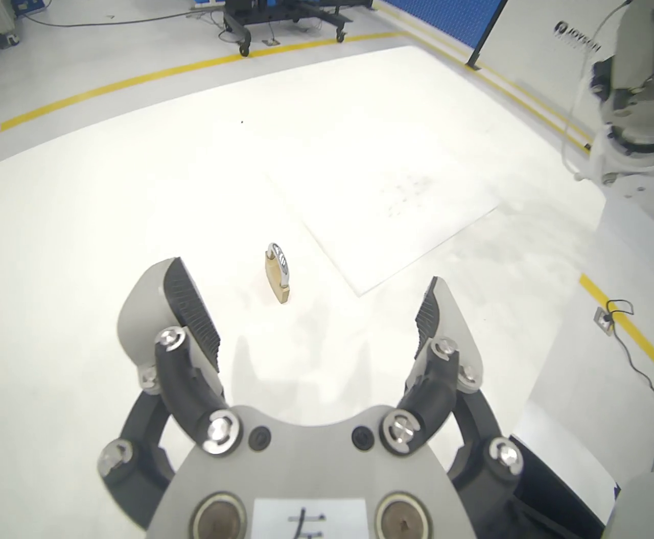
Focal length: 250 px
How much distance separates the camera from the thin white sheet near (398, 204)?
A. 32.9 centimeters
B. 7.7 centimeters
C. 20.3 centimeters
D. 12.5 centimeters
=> A. 32.9 centimeters
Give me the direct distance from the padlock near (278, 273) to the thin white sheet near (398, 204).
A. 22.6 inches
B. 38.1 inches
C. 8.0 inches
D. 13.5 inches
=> C. 8.0 inches
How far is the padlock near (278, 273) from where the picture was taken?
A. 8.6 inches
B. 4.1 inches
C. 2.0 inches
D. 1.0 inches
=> A. 8.6 inches
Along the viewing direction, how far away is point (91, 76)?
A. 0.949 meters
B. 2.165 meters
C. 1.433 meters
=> C. 1.433 meters
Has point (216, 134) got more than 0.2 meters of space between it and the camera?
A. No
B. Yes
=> B. Yes
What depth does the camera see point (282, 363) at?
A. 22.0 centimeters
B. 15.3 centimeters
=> A. 22.0 centimeters
